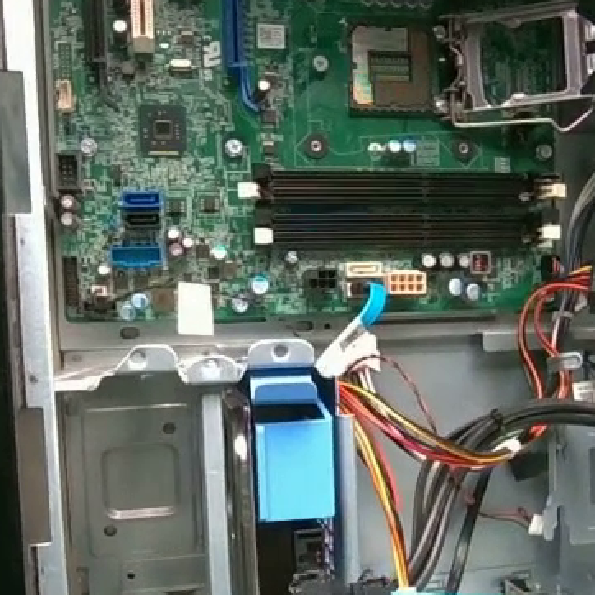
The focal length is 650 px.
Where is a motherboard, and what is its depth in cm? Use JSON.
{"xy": [260, 150], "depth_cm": 31.1}
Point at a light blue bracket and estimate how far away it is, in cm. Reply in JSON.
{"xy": [293, 416], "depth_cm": 17.8}
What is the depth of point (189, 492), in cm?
32.9
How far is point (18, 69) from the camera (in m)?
0.149
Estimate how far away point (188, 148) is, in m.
0.306
